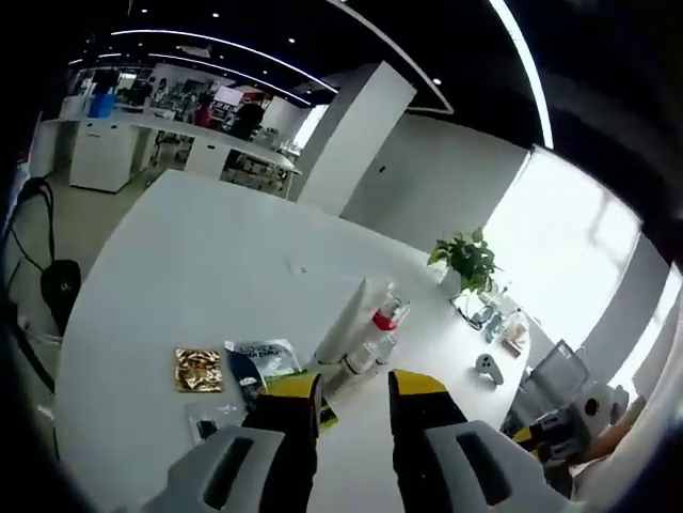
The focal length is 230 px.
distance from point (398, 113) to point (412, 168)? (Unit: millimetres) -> 850 mm
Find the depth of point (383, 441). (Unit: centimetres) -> 25.9 cm
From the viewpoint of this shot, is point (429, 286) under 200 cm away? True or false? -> true
